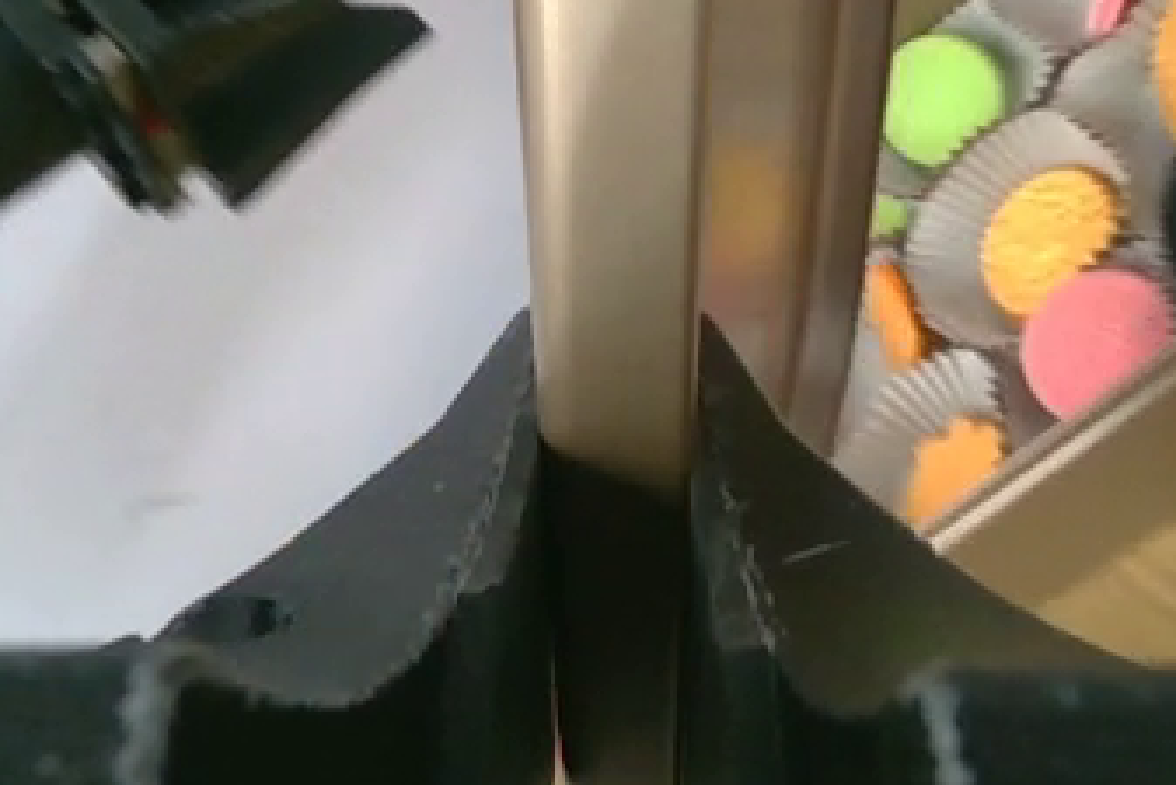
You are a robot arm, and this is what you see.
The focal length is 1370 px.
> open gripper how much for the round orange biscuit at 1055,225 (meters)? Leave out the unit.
0.050
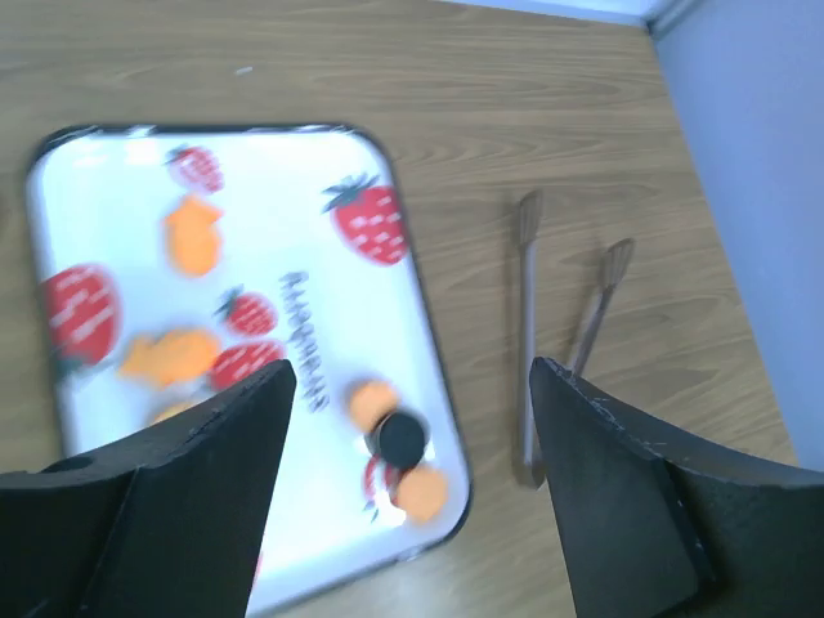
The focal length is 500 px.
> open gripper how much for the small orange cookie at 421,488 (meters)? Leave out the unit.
0.038
